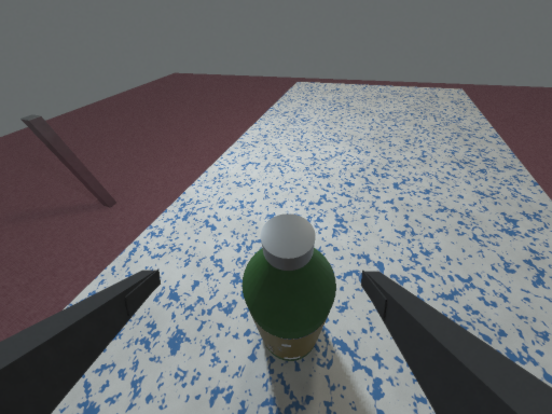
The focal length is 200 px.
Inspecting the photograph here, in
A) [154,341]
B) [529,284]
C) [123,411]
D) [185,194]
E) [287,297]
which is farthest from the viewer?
[185,194]

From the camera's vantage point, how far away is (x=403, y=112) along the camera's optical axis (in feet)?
2.14

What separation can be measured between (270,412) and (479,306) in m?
0.27

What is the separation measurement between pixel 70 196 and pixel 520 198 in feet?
8.64

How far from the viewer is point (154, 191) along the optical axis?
5.674 ft

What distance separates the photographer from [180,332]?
0.24m

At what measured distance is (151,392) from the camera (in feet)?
0.67

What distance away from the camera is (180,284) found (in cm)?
28.4

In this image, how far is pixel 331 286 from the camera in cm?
13.6

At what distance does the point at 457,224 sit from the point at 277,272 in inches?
14.57

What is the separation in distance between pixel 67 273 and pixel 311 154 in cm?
163.4

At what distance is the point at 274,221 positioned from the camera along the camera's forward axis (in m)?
0.12

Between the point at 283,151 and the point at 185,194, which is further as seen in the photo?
the point at 283,151

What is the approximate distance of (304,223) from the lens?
0.11 meters

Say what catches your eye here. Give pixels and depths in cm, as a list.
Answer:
- bottle (289, 291): 11.7 cm

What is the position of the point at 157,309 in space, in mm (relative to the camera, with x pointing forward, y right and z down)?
(261, -155, 135)

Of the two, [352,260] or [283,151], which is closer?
[352,260]

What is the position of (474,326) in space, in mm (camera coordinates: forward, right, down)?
(230, 230, 138)
